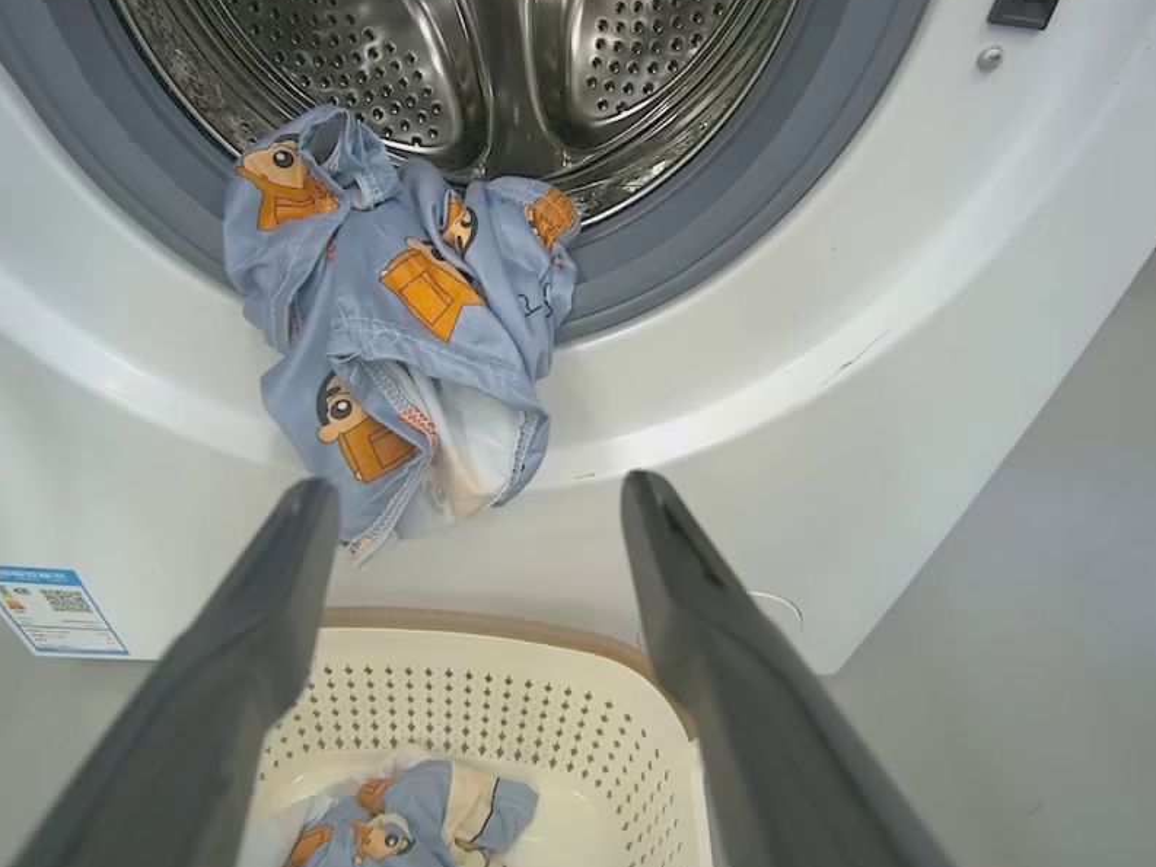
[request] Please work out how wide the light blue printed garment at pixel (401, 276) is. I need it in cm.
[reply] Width-wise, the light blue printed garment at pixel (401, 276) comes in at 13.5 centimetres.
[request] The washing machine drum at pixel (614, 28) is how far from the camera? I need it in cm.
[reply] From the lens, the washing machine drum at pixel (614, 28) is about 31.4 centimetres away.
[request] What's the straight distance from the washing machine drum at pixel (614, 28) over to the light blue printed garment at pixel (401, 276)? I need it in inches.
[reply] The estimated distance from the light blue printed garment at pixel (401, 276) to the washing machine drum at pixel (614, 28) is 5.7 inches.
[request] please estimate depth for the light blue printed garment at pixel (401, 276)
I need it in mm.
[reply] In camera coordinates, the light blue printed garment at pixel (401, 276) has a depth of 295 millimetres.
